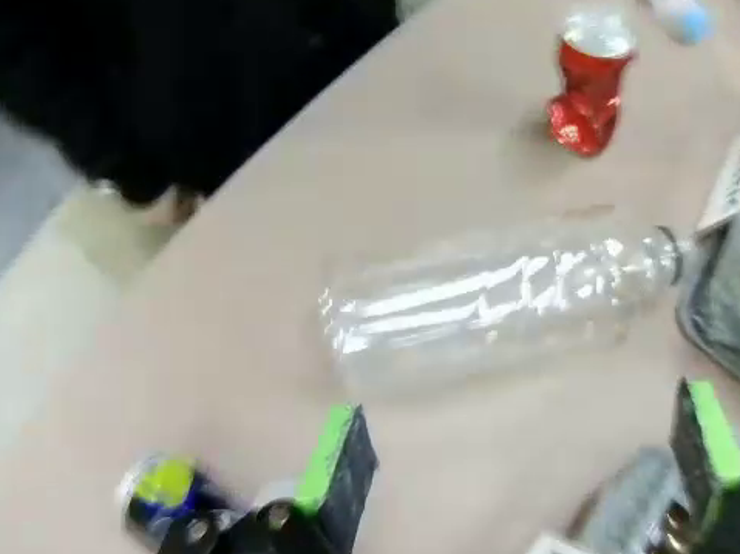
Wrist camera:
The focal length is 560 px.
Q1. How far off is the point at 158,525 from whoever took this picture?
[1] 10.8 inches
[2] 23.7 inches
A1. [1] 10.8 inches

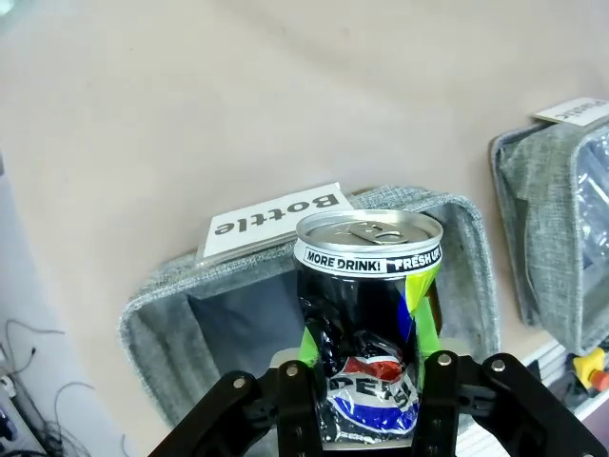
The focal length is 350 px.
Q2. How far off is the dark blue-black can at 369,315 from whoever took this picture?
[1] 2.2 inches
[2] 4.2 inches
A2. [2] 4.2 inches

